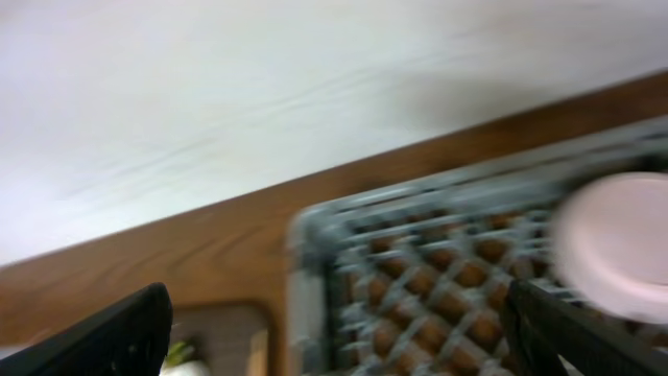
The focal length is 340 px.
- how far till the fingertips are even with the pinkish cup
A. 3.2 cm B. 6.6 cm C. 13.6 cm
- C. 13.6 cm
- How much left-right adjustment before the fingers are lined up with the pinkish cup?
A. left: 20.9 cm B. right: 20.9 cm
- B. right: 20.9 cm
